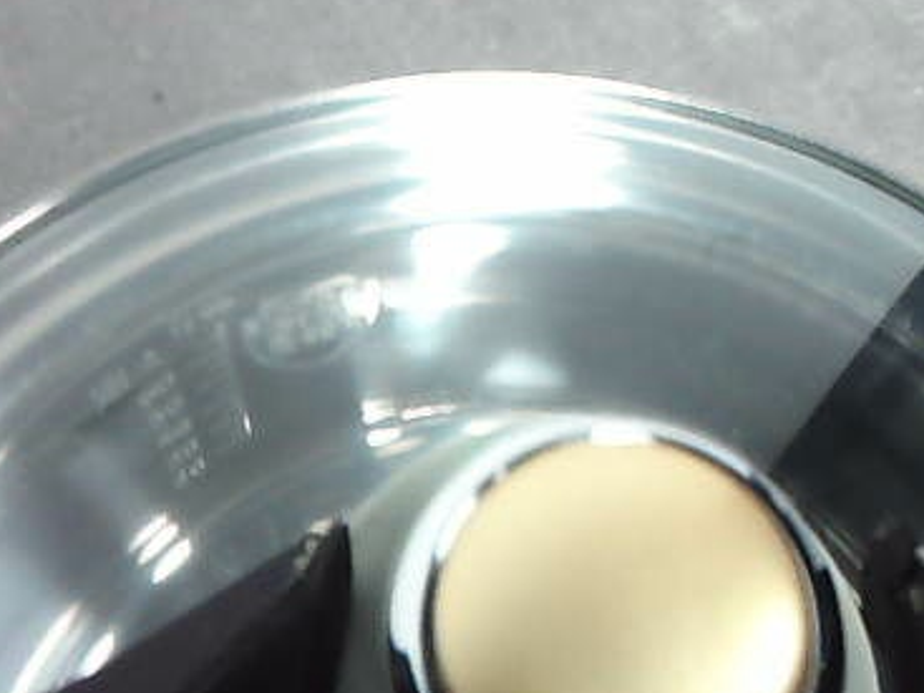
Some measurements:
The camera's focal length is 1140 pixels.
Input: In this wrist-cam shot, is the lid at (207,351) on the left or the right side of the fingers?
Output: left
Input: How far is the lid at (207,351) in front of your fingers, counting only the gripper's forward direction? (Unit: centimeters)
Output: 7.6 cm
